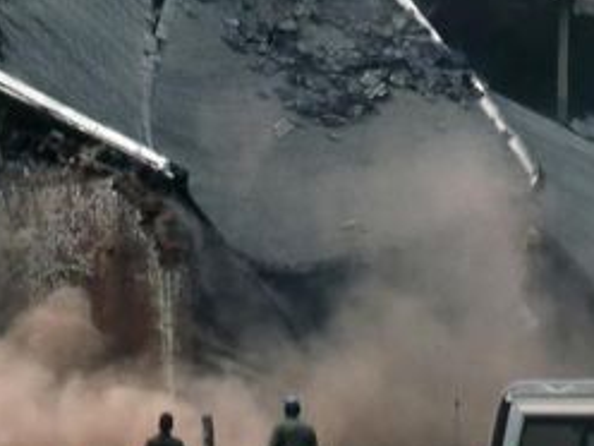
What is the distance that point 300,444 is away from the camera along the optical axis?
25.6 m

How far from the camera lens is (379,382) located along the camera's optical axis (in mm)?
39645

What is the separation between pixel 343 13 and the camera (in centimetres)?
4612

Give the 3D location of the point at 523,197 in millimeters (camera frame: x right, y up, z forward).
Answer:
(4287, 476, 41830)

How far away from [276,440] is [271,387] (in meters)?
12.9

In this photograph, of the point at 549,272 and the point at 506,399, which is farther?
the point at 549,272

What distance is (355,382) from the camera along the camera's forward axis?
39.4 metres

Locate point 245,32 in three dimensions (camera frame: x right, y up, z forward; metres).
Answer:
(-1.04, 3.86, 44.59)

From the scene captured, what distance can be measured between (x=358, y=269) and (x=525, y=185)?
391cm

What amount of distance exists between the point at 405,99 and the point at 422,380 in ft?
21.8

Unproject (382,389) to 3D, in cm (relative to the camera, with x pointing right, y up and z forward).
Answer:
(153, -300, 3965)

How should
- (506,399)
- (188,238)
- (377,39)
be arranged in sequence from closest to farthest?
(506,399), (188,238), (377,39)

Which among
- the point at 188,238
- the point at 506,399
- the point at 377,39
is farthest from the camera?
the point at 377,39

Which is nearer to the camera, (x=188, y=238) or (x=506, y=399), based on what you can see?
(x=506, y=399)

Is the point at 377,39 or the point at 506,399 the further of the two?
the point at 377,39

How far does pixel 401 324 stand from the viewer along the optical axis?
132 feet

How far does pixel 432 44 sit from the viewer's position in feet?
150

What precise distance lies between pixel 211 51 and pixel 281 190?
4205mm

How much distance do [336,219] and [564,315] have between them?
4.56 metres

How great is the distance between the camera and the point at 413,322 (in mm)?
40261

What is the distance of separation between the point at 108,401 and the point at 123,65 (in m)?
8.06

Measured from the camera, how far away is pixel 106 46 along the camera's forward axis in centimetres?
4273

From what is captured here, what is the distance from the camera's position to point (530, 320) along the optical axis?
40.5 meters
